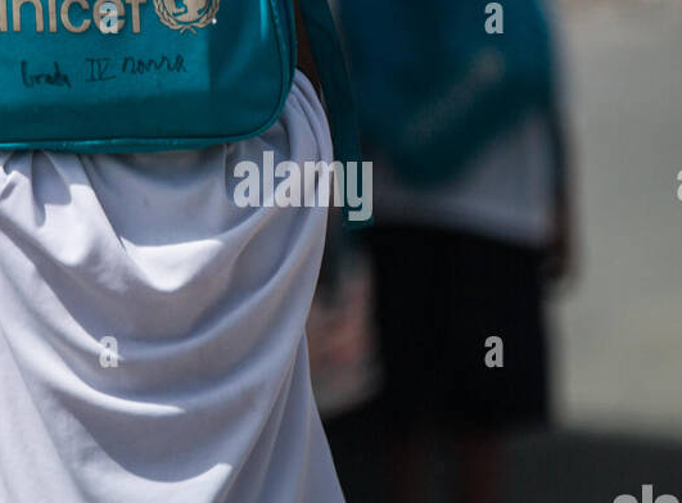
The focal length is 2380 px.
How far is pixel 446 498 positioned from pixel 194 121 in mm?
4449

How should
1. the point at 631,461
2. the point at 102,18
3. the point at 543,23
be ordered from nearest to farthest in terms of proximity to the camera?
the point at 102,18
the point at 543,23
the point at 631,461

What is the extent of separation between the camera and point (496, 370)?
16.9 ft

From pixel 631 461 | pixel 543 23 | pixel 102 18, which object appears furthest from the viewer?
pixel 631 461

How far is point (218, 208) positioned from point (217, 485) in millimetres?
262

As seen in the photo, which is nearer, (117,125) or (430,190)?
(117,125)

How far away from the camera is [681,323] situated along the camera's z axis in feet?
29.8

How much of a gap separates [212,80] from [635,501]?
15.9 feet

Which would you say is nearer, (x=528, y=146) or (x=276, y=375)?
(x=276, y=375)

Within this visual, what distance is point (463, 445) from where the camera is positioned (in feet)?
17.3

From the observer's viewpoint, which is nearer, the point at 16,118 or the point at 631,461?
the point at 16,118

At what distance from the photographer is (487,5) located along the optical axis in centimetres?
487

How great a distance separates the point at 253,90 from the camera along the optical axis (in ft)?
7.39

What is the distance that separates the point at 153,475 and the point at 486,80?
287cm

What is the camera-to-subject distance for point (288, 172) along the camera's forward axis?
90.3 inches

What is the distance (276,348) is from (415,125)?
2.79 meters

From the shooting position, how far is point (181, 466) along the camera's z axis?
7.41 ft

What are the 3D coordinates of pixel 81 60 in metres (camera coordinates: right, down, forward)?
(-0.24, -0.18, 2.21)

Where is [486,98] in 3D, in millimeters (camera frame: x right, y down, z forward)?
(307, -324, 5044)

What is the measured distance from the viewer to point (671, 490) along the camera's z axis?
681 centimetres

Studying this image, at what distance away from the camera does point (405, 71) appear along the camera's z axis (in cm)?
496

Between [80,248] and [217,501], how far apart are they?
271mm

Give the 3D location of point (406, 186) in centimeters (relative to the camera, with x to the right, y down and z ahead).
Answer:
(14, -14, 512)
